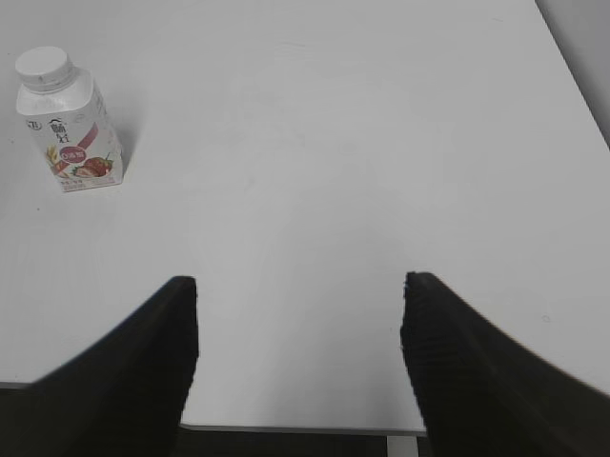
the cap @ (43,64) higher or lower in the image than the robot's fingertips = higher
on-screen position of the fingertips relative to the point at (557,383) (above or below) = above
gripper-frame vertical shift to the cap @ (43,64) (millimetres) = up 28
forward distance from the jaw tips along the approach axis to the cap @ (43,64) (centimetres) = 26.5
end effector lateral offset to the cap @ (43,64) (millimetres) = left 185
